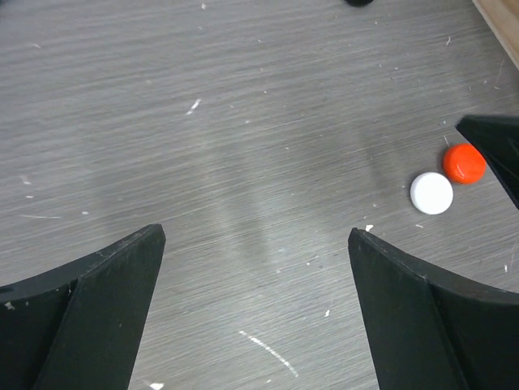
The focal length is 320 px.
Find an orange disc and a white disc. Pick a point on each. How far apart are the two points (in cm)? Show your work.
Orange disc: pixel (464, 162), depth: about 37.1 cm
White disc: pixel (431, 188), depth: about 36.4 cm
Difference in the image plane: about 5.3 cm
Depth difference = 37.1 - 36.4 = 0.7 cm
Straight-line distance = sqrt(difference in the image plane^2 + depth difference^2) = sqrt(5.3^2 + 0.7^2) = 5.3 cm
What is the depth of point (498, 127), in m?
0.207
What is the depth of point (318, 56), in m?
0.381
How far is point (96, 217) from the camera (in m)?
0.323
